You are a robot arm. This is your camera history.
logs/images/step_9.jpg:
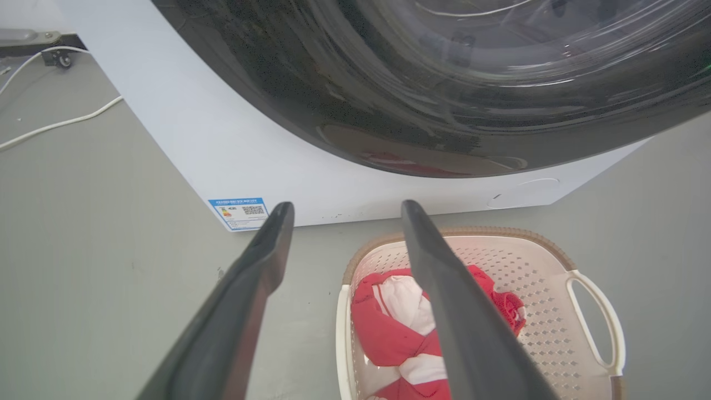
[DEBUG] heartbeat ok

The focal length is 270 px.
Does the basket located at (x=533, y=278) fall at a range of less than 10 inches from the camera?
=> No
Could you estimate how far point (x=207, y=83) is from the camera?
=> 8.2 inches
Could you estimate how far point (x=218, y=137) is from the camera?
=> 10.4 inches
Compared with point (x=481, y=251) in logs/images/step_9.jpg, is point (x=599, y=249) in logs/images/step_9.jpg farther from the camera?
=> Yes
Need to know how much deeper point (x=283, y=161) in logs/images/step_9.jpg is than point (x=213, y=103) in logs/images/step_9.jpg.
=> 3.3 inches
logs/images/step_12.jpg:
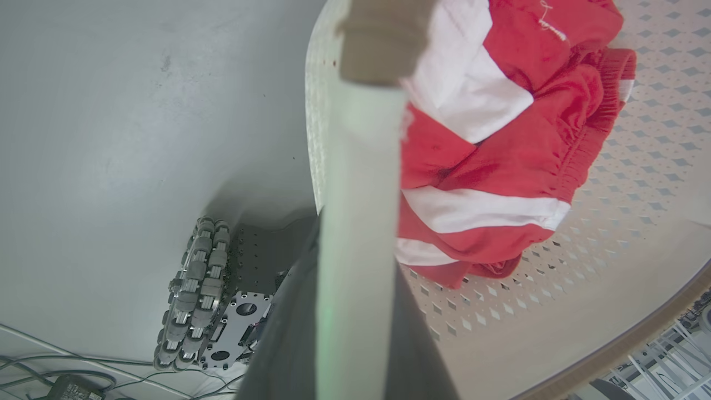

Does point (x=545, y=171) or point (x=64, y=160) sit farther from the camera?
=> Point (x=64, y=160)
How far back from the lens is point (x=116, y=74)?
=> 11.9 inches
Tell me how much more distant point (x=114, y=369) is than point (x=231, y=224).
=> 3.6 inches
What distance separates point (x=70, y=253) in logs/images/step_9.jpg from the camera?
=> 18.5 inches
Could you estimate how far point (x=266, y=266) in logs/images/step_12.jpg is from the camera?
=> 15.5 inches
